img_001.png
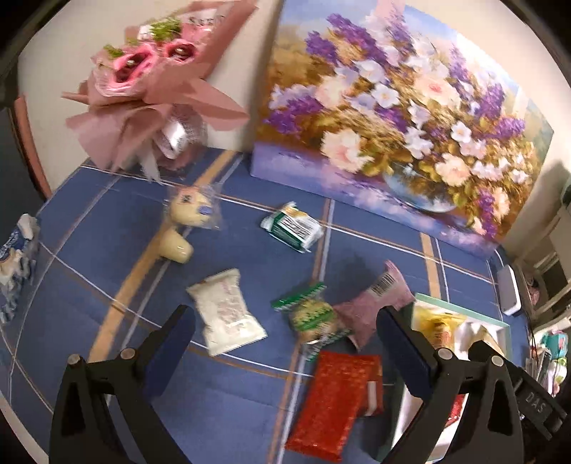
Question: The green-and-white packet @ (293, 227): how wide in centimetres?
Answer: 7.2 cm

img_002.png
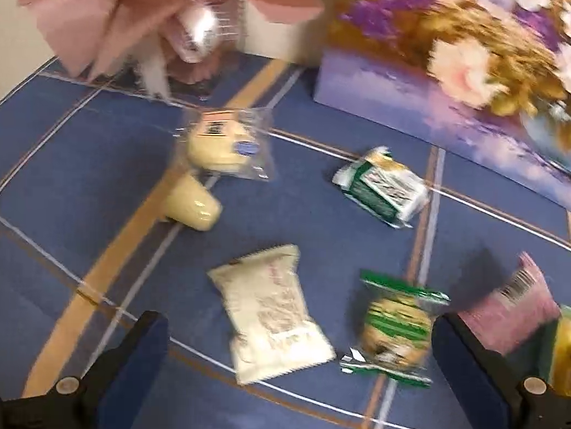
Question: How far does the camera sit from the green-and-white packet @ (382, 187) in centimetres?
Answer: 27.8 cm

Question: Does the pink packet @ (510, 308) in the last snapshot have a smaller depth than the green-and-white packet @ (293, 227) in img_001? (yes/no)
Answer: Yes

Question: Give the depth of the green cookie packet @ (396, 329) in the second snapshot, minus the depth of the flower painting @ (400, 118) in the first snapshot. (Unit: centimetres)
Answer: -5.4 cm

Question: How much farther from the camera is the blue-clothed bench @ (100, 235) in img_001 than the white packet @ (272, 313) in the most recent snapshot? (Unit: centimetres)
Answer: 4.8 cm

